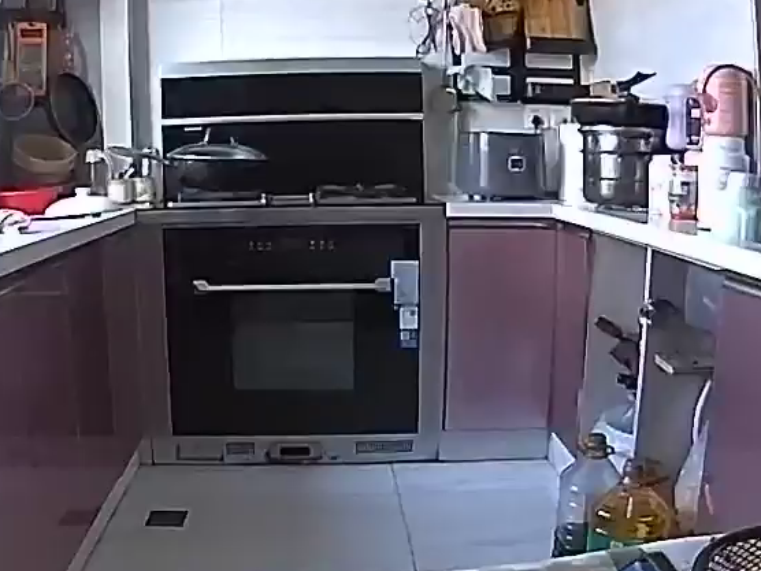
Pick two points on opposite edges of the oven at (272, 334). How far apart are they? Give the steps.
Real span ≈ 88.6 cm
Opposite edges: (148, 334), (444, 334)
Span in the image = 444 - 148 = 296 px
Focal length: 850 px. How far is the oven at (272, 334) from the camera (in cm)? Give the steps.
Depth = focal length * real span / span in the image = 850 * 88.6 / 296 = 254.4 cm
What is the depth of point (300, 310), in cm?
250.4
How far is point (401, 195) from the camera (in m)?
2.70
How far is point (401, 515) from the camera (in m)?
2.21
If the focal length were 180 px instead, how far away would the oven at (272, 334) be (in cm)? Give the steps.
Depth = focal length * real span / span in the image = 180 * 88.6 / 296 = 53.9 cm
